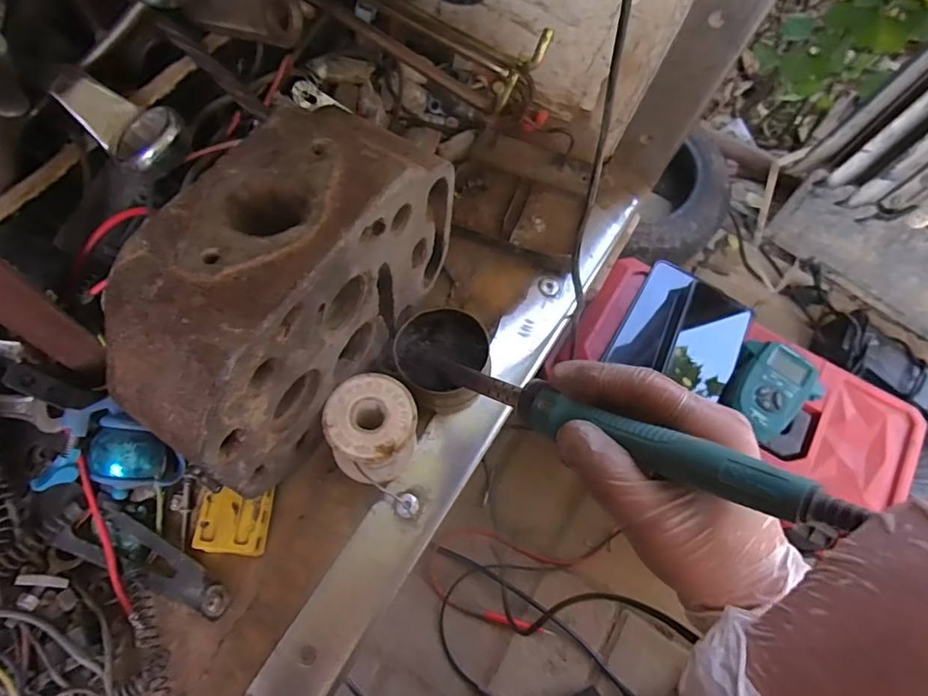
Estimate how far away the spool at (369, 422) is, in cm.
32.7
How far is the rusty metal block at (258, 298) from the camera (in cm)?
28.7
